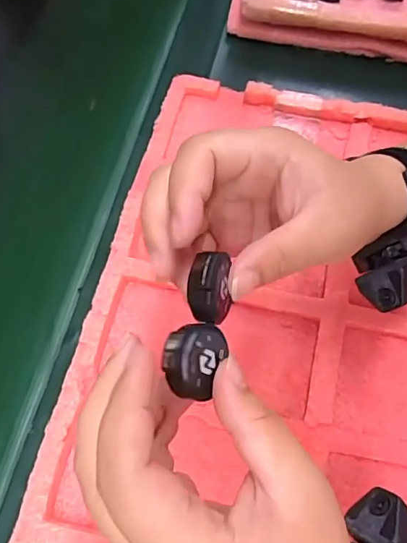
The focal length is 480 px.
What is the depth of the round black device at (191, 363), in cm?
18.3
